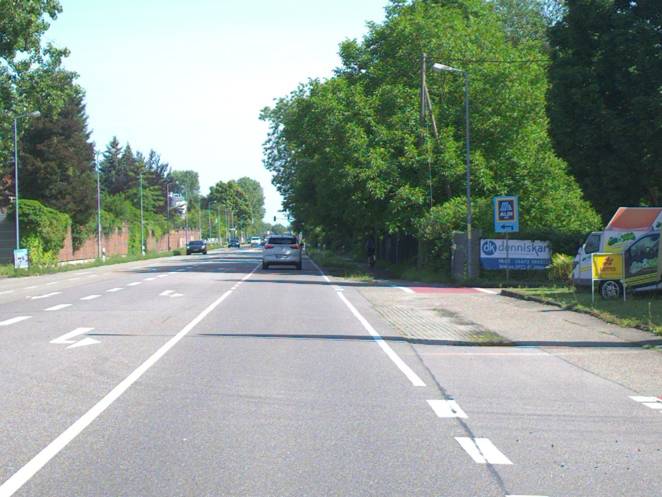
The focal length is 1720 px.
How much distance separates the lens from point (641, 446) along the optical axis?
41.1 feet

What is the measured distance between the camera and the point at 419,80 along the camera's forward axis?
72966 mm

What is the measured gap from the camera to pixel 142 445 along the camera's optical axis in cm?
1231

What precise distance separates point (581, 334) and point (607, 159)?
29.0 meters

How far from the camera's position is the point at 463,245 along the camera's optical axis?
206 feet

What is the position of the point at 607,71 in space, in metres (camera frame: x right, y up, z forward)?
(8.69, 5.52, 54.01)

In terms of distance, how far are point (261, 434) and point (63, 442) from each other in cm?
145

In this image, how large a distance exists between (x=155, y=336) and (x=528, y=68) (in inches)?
1885

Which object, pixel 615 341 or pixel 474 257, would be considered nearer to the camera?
pixel 615 341

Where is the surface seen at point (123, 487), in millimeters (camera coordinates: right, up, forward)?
(-1248, -1428, 10378)

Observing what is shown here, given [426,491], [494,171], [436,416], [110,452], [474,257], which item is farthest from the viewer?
[494,171]

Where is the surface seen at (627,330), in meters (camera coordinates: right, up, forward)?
(4.74, -1.30, 27.48)

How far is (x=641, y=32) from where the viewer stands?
5315 cm

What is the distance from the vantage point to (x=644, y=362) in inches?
820

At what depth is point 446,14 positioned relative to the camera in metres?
75.8

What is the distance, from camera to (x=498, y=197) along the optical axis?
6358 cm

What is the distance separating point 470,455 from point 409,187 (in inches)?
2313

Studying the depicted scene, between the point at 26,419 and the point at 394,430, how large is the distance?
3028 millimetres

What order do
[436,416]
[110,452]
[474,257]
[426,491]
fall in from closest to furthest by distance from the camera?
1. [426,491]
2. [110,452]
3. [436,416]
4. [474,257]

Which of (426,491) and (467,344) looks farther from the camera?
(467,344)

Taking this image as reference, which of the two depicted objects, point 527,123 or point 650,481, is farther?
point 527,123

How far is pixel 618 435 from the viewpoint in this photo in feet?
43.4

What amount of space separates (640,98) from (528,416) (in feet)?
151
